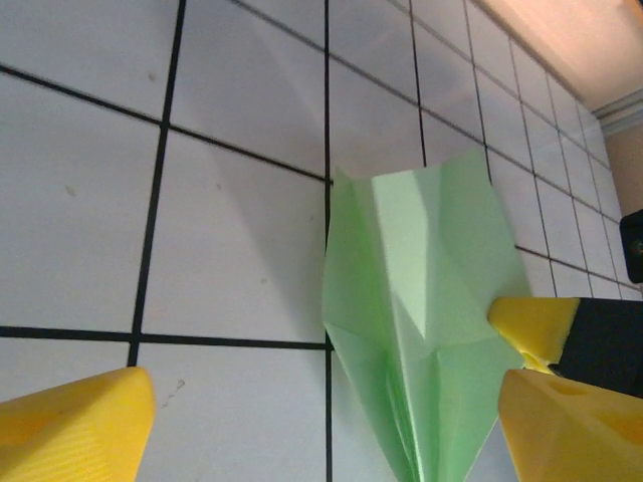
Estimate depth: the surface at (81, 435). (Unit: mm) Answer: 67
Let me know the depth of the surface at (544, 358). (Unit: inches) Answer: 7.1
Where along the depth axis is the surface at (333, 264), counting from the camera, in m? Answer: 0.230
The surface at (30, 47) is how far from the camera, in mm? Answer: 163
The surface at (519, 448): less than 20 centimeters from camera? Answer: Yep.
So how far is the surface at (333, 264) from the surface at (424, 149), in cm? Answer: 15.2
